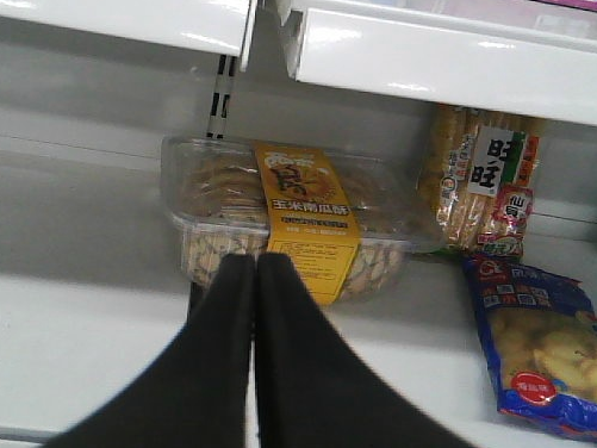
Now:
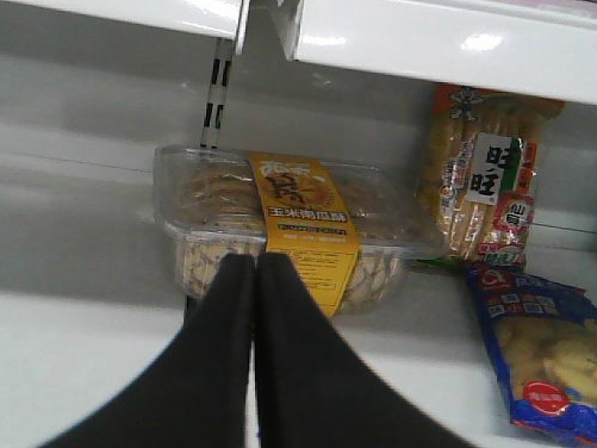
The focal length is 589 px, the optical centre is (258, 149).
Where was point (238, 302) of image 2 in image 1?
on the gripper
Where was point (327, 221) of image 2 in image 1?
[328, 213]
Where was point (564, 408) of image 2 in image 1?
[549, 398]
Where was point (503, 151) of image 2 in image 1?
[505, 144]
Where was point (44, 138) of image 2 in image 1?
[54, 125]
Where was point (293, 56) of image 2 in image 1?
[295, 75]
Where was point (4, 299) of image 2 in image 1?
[16, 284]
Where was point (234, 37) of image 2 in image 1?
[239, 53]
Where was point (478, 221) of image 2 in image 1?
[477, 211]
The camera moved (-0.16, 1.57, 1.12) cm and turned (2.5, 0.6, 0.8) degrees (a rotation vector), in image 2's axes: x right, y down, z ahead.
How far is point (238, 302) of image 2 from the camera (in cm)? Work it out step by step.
In image 1: it moves with the camera, so can't triangulate
Depth ≈ 9.4 cm
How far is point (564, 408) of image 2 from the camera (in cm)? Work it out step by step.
In image 1: (549, 398)
Lens distortion: small
With the camera's turn undone = (549, 398) rotated by (-2.5, -0.6, -0.8) degrees = (551, 423)
Shift in y = 423 - 408 = 15 px
Pixels from centre = 423 - 149 = 274 px
Depth = (focal length · move down - pixels from centre · move ahead) / shift = (589 · 1.57 - 274 · 1.12) / 15 = (924.73 - 306.88) / 15 = 617.85 / 15 = 41.2 cm
